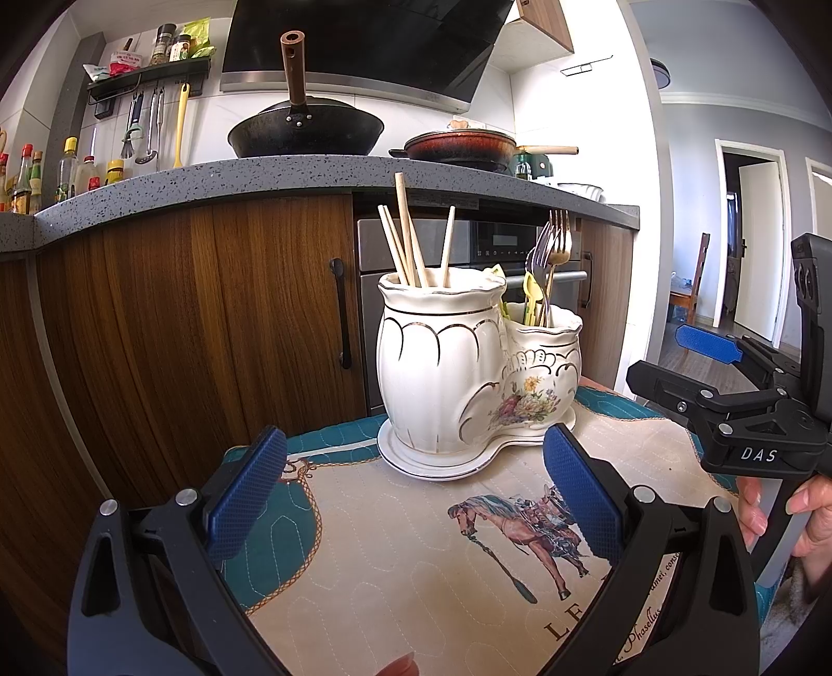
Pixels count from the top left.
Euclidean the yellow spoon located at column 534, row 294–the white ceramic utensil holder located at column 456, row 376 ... 6 inches
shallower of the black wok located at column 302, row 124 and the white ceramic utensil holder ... the white ceramic utensil holder
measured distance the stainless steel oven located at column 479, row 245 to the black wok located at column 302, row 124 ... 16 inches
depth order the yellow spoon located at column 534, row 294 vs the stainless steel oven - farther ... the stainless steel oven
